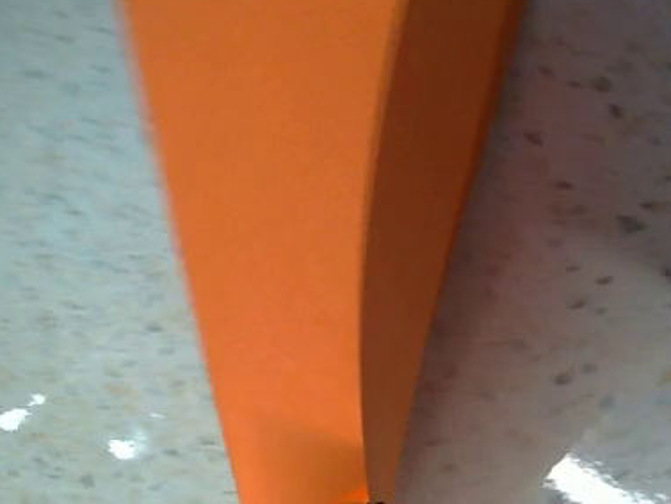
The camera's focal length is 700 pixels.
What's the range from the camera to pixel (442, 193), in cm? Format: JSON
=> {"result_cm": 14.4}
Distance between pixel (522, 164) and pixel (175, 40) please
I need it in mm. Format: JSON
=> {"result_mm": 97}
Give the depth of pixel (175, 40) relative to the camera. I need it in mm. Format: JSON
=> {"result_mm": 183}
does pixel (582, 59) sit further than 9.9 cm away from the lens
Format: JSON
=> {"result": true}
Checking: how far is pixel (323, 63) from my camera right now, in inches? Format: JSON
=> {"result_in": 5.9}
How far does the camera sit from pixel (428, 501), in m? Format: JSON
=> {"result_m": 0.164}
